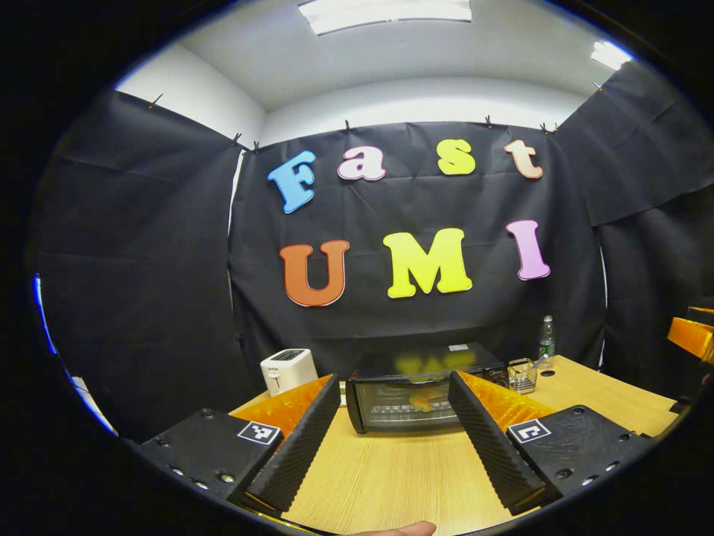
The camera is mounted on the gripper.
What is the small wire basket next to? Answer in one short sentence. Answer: The wire basket is next to the black oven.
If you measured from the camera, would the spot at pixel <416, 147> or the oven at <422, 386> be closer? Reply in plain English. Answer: Between the spot at pixel <416, 147> and the oven at <422, 386>, the one that comes first in depth is the oven at <422, 386>.
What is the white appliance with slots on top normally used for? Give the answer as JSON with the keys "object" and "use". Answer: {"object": "toaster", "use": "toasting slices of bread"}
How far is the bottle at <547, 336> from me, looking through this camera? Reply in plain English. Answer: From the viewpoint of this photo, the bottle at <547, 336> is 0.551 m away.
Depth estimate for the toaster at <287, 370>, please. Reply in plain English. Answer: The distance between the camera and the toaster at <287, 370> comes out to 0.629 m.
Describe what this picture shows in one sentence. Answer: A fisheye view past two gripper fingers shows a wooden table with kitchen items on it, in front of black curtains decorated with colourful letters spelling "Fast UMI".
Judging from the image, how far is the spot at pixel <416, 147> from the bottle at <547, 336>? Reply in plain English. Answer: The 3D distance between the spot at pixel <416, 147> and the bottle at <547, 336> comes to 1.107 m.
